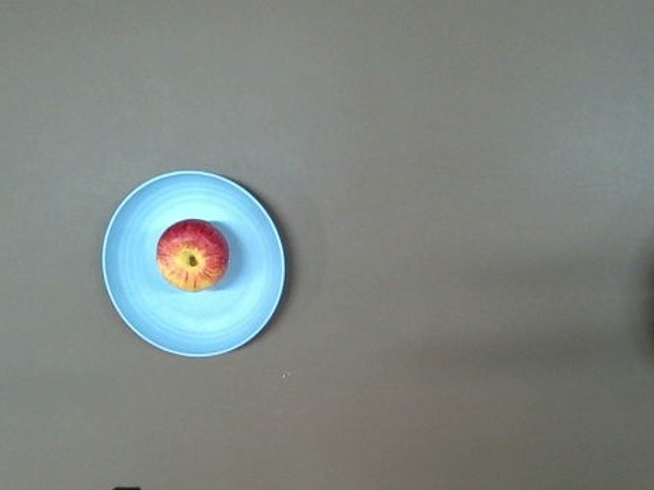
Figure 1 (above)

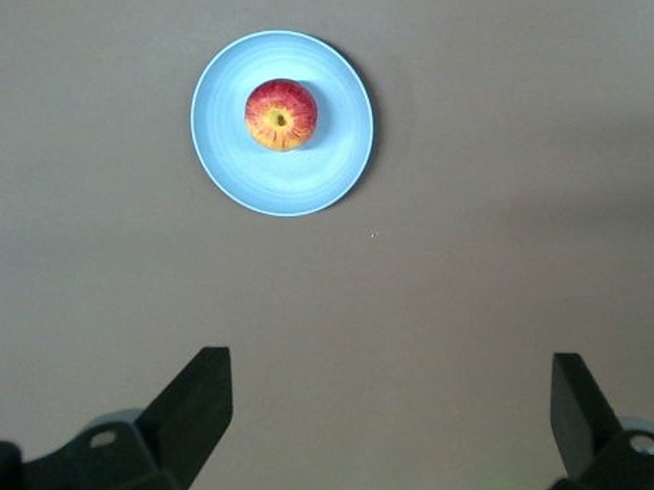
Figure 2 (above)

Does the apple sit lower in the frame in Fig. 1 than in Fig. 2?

Yes.

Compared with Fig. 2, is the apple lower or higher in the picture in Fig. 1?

Lower.

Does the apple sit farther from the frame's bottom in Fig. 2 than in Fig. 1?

Yes.

